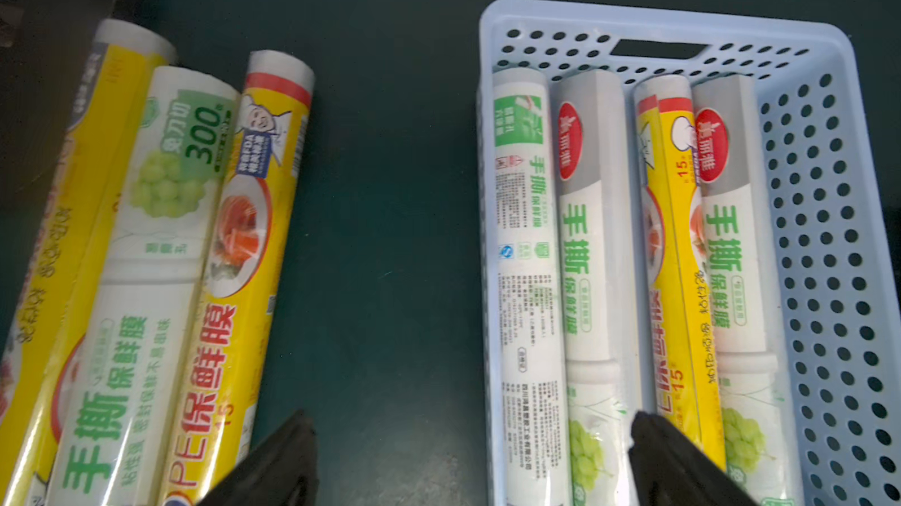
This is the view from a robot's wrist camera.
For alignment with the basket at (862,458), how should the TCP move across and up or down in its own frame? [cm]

right: 24.9, then down: 15.1

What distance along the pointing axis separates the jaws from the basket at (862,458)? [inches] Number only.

3.6

